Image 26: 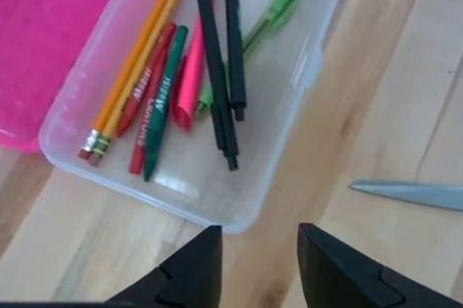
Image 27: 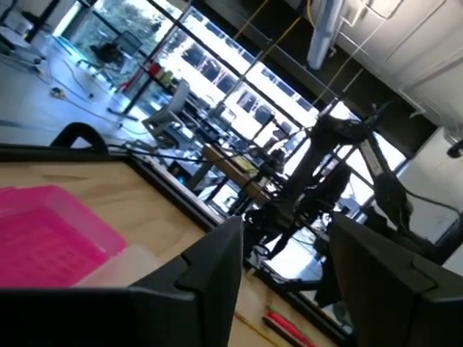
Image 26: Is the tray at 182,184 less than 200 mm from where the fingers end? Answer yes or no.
yes

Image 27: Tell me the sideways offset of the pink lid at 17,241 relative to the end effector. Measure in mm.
279 left

